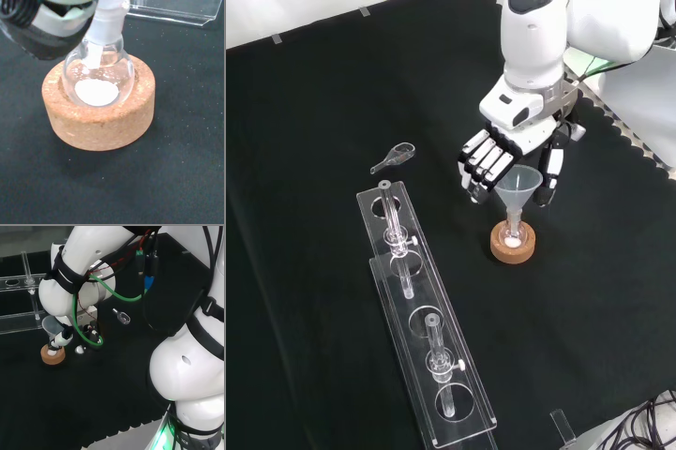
Q: how far is the spot at (7, 187) from the flask at pixel (99, 70) in real life
A: Around 0.093 m, point to point.
Q: I'd like to know the distance between the spot at (43, 160) and the spot at (216, 55).
A: I get 0.183 m.
Q: Guess how far the flask at pixel (99, 70) is from the lens.
A: It's about 0.186 m away.
Q: The spot at (191, 10) is how far from the spot at (163, 157)?
A: About 0.210 m.
Q: which one is more distant the spot at (33, 169) or the spot at (216, 55)
A: The spot at (216, 55) sits farther back.
Q: From the camera's point of view, is the spot at (43, 160) more than 0.41 m away? Reply YES or NO.
A: NO
Q: How far from the camera would you say the spot at (191, 10) is?
A: Depth: 0.326 m.
Q: Camera distance of the spot at (163, 157)?
A: I'd say 0.187 m.
